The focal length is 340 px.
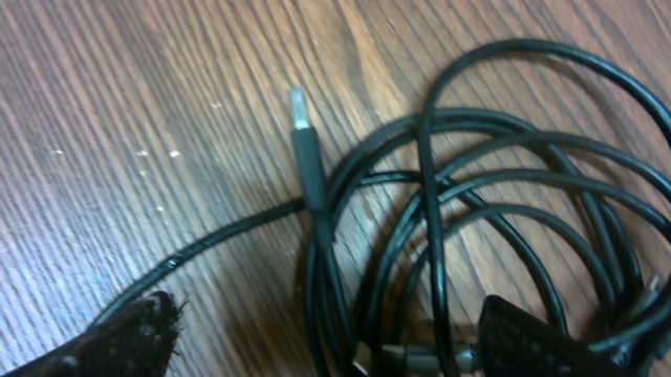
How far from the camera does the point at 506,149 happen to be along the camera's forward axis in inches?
5.23

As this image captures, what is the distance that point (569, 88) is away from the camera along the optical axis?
13.7cm

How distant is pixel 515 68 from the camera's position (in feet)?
0.444

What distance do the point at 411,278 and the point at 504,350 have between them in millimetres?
45

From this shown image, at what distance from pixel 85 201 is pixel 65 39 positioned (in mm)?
58

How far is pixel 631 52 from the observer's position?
141mm

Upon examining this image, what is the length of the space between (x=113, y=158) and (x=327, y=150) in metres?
0.075

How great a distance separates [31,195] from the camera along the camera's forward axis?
0.114 meters

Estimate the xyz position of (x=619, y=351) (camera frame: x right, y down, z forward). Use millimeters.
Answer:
(104, 60, 123)

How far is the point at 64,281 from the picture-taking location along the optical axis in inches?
4.48

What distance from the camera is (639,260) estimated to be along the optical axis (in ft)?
0.446

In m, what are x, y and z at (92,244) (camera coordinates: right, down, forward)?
(-0.082, 0.020, 0.116)

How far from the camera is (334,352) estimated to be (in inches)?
4.66

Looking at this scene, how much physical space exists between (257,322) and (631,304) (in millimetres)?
141

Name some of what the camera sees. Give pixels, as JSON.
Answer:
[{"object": "cables", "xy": [424, 157]}]

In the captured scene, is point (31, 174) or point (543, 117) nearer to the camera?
point (31, 174)
